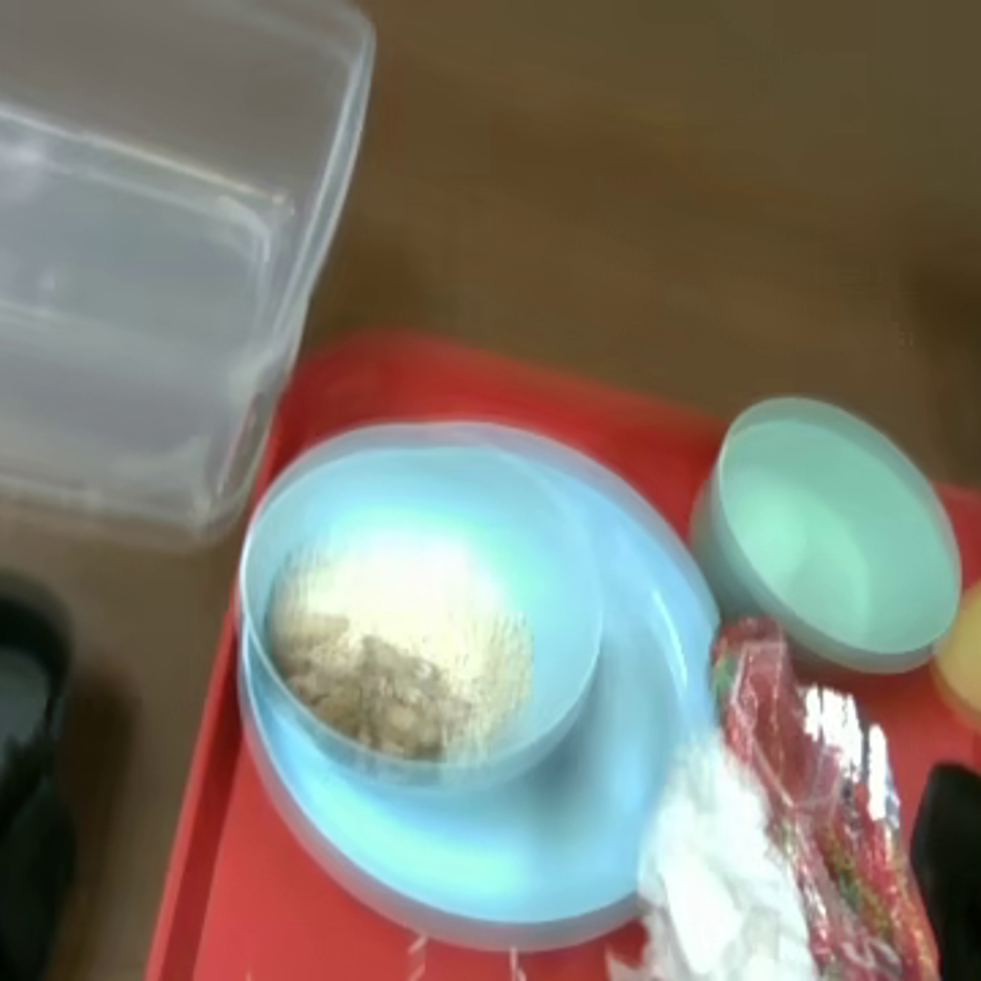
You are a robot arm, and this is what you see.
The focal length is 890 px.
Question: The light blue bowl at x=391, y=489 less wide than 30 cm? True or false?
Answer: true

